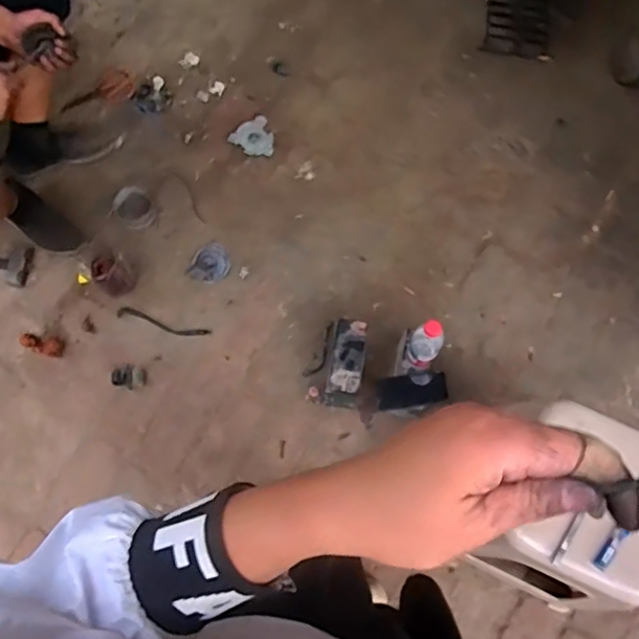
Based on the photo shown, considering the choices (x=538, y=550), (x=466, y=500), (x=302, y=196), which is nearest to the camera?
(x=466, y=500)

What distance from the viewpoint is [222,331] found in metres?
1.525

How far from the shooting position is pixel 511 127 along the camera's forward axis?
1.669m

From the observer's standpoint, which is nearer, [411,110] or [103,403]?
[103,403]

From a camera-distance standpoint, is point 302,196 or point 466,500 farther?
point 302,196

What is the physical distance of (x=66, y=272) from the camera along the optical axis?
155.5 cm

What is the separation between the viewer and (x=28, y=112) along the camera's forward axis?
1.494 m

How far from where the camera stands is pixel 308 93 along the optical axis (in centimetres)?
171.5

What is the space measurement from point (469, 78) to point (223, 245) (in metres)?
0.834

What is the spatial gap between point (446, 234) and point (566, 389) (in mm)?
505

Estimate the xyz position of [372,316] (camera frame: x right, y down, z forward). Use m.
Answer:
(0.139, -0.004, 1.549)

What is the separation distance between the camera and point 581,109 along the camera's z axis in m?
1.643

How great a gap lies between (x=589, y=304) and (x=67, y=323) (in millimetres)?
1324

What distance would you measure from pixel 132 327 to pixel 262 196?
0.482 m

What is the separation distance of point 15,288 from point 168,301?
395 millimetres

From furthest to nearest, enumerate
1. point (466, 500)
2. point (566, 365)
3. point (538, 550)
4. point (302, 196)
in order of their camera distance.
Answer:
point (302, 196)
point (566, 365)
point (538, 550)
point (466, 500)

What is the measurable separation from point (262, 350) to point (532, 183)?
0.846 m

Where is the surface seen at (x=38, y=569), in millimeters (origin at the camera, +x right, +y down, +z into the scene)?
(-149, 133, 308)

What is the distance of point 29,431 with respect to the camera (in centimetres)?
146.9

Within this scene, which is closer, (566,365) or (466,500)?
(466,500)

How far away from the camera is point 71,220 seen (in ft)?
5.051

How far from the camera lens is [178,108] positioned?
1.707m

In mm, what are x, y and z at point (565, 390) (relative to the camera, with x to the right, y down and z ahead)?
(608, 176, 1445)
